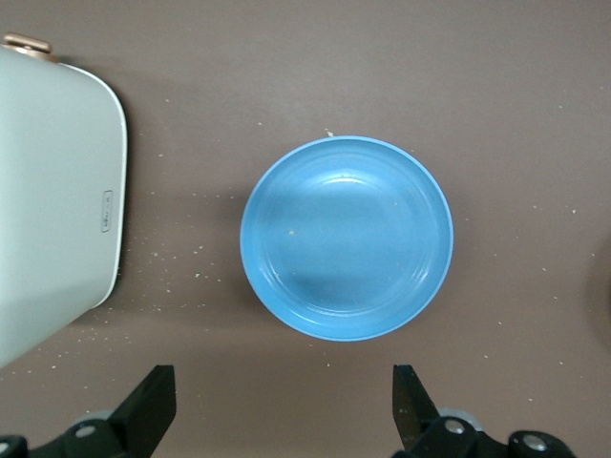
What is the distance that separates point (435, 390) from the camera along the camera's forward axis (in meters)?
0.410

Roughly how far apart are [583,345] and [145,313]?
472 mm

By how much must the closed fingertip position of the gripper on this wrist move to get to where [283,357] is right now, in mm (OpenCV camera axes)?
(-18, 73, 238)

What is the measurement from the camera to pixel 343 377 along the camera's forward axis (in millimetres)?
407

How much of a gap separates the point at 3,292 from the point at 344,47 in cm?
31.8

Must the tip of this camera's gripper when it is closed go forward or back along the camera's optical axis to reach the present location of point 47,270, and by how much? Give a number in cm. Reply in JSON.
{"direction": "forward", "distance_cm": 9.5}

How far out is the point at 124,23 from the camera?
327mm

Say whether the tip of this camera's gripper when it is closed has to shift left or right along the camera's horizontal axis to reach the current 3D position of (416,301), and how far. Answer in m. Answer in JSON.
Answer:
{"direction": "right", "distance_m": 0.116}

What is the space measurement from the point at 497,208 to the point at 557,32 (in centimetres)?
16.2

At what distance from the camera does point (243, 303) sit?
388 mm

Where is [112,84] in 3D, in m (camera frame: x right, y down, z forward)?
(-0.182, -0.138, 0.339)

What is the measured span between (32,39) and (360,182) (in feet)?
0.960

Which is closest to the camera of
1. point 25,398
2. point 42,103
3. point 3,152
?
point 3,152

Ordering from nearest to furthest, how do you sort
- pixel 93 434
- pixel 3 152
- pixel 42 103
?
pixel 93 434 → pixel 3 152 → pixel 42 103

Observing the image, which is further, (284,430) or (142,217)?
(284,430)

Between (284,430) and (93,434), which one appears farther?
(284,430)

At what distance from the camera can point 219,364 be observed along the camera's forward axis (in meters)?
0.405

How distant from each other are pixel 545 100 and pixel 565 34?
2.21 inches

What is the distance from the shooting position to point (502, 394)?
0.410m

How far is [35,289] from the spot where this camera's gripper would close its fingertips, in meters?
0.200

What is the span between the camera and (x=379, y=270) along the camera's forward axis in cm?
37.0

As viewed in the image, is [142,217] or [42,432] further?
[42,432]

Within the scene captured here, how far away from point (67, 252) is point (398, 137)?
29.6cm

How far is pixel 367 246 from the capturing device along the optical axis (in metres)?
0.366

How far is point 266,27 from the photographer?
1.074 feet

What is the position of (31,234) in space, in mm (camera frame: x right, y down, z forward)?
(-180, 1, 237)

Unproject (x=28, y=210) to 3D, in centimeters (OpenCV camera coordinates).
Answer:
(-17.7, -1.4, 23.1)
